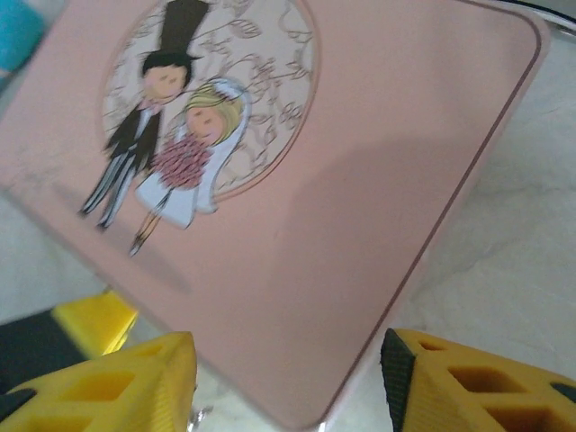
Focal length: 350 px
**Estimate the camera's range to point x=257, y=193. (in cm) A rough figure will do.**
about 15 cm

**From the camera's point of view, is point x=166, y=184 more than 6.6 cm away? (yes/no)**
yes

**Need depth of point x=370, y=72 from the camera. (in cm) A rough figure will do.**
about 14 cm

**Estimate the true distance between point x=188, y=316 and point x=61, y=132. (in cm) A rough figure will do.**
about 13 cm

